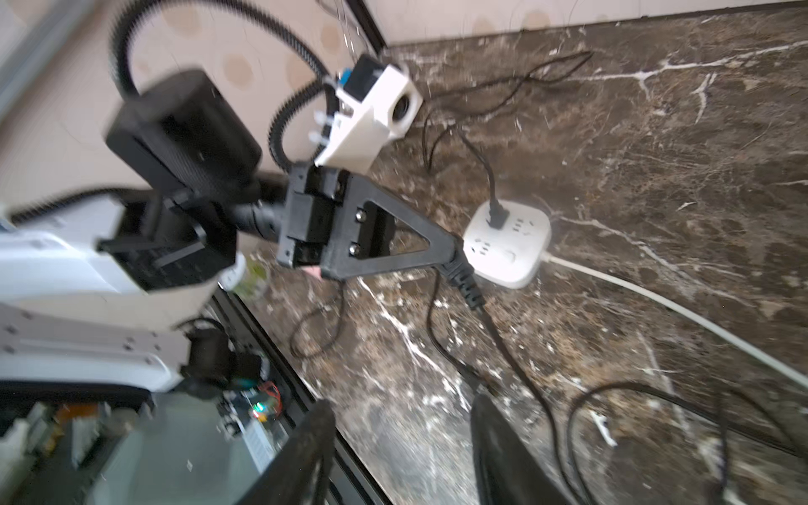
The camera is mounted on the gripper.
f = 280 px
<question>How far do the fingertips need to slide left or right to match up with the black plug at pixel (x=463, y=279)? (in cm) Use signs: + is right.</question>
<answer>3.7</answer>
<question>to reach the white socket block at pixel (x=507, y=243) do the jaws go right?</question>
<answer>yep</answer>
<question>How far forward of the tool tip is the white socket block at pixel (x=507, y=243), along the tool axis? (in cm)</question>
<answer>26.1</answer>
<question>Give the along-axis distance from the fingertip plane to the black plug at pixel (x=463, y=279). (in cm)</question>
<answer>8.9</answer>
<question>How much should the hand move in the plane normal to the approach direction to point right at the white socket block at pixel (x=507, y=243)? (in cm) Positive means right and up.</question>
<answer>[12.9, -6.2]</answer>
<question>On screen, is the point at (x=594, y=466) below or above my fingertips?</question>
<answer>below</answer>
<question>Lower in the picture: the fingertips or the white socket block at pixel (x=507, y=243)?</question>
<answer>the fingertips</answer>
